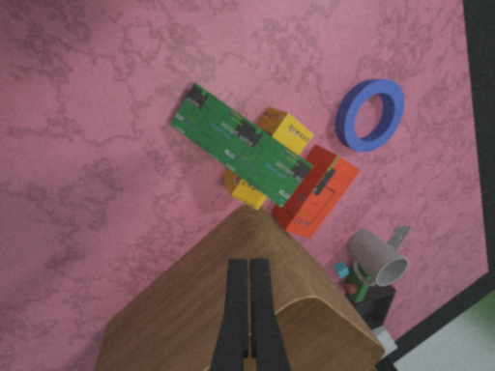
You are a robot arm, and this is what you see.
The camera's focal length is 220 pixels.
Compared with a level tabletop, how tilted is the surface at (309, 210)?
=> 0°
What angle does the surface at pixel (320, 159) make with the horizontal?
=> 90°
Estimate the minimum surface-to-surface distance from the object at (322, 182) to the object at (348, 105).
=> 0.9 in
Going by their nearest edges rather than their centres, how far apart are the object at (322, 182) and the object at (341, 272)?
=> 8.1 in
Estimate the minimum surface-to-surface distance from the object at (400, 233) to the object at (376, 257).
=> 2.6 in
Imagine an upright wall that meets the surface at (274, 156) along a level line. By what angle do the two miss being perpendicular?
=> 36°
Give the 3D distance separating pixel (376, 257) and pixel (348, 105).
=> 12.2 in
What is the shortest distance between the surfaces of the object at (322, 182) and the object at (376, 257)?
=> 6.7 in
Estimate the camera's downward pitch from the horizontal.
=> 59°
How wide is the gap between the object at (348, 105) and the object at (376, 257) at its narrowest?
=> 8.3 in
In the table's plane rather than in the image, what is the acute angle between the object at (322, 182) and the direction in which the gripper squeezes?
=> 58°
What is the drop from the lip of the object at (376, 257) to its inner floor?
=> 3.6 in
